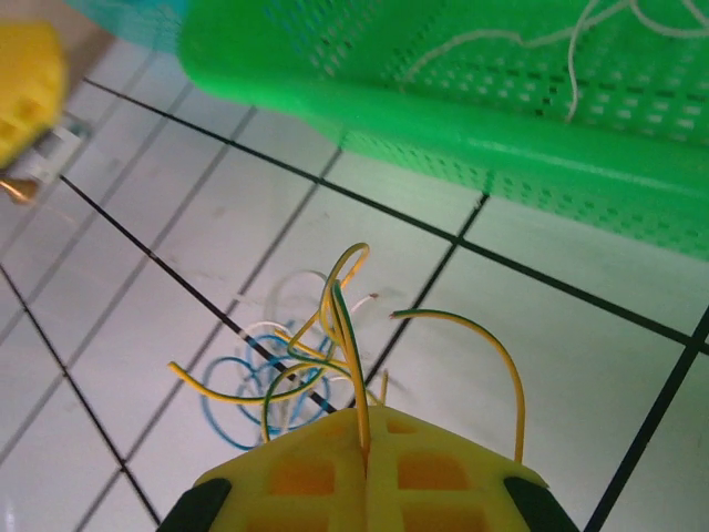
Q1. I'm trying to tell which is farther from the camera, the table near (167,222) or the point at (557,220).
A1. table near (167,222)

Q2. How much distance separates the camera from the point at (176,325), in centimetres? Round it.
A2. 27

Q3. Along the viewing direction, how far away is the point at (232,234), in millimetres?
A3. 283

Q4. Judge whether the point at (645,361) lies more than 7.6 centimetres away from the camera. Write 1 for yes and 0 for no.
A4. 1

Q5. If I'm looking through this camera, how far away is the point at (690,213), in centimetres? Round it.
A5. 9

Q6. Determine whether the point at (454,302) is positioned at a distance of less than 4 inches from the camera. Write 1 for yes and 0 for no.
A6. 0

